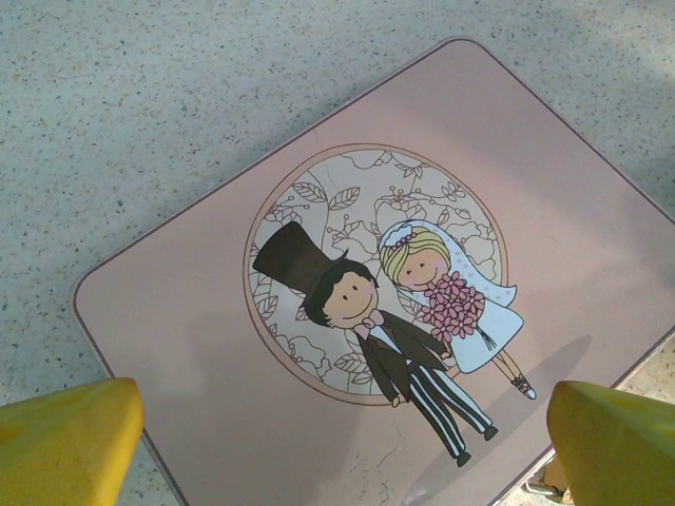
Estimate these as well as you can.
**What is the distance between the camera and the point at x=605, y=411? Round it.**
It's 3 inches away.

**More than 20 inches between the camera and the point at x=342, y=110? Yes or no?**
no

**I want to know how far the point at x=557, y=83 is from the point at x=137, y=228. Round it.**
My estimate is 13 inches.

**Who's closer to the camera, the point at x=596, y=339 or the point at x=640, y=75?**
Closer: the point at x=596, y=339

